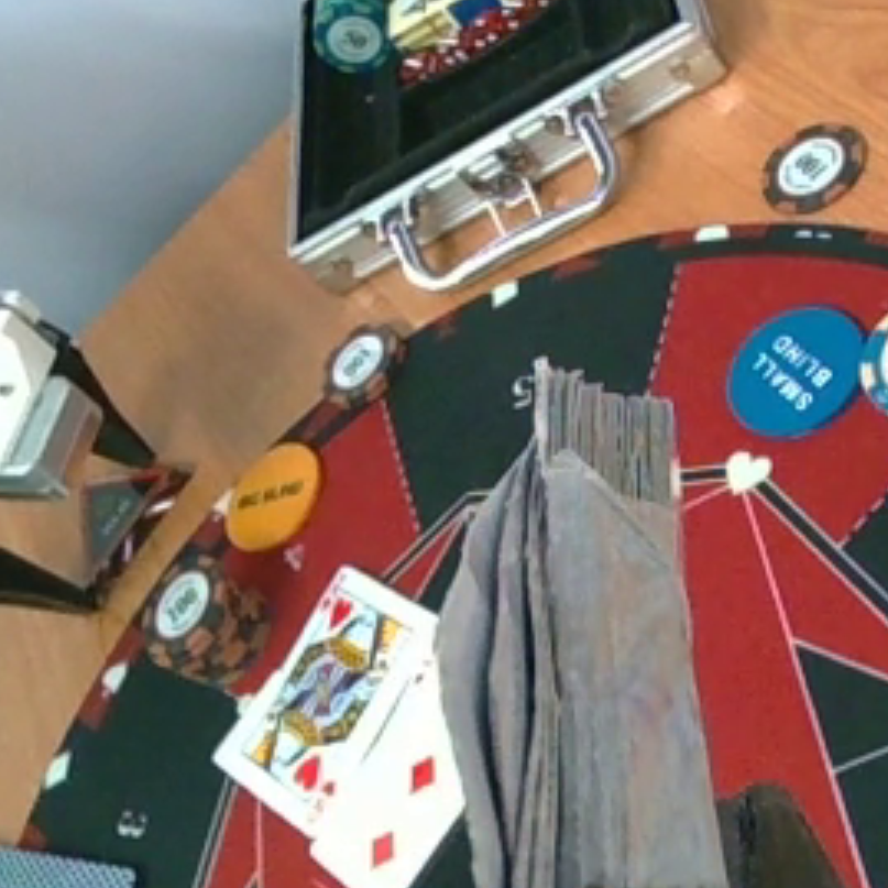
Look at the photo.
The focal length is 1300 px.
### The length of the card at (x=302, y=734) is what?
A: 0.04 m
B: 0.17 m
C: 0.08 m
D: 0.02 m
C: 0.08 m

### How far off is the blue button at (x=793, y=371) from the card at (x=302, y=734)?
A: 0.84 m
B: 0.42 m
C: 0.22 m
C: 0.22 m

